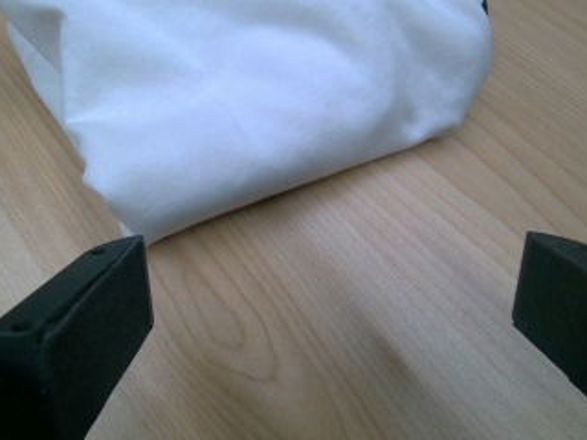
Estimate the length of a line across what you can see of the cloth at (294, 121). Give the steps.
Physical span: about 14.1 cm
Edge pixels: (59, 121), (459, 121)
Apparent span = 459 - 59 = 400 px
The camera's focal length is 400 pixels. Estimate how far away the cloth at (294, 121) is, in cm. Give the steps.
Distance = focal length * physical span / apparent span = 400 * 14.1 / 400 = 14.1 cm
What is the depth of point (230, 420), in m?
0.12
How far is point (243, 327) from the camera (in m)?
0.13
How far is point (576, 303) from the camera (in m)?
0.07
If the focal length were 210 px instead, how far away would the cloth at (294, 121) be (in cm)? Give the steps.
Distance = focal length * physical span / apparent span = 210 * 14.1 / 400 = 7.4 cm
